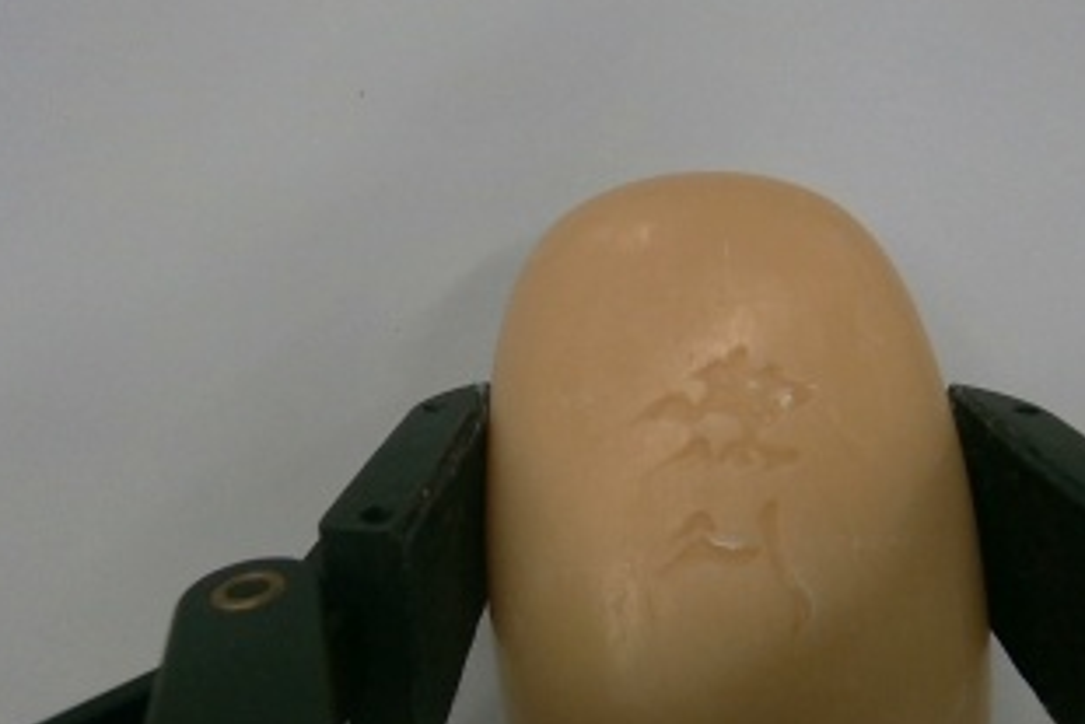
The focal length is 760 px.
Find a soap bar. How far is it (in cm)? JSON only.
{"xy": [740, 599], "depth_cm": 7.3}
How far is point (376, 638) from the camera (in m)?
0.068
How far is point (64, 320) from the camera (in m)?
0.134
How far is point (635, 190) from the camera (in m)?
0.095
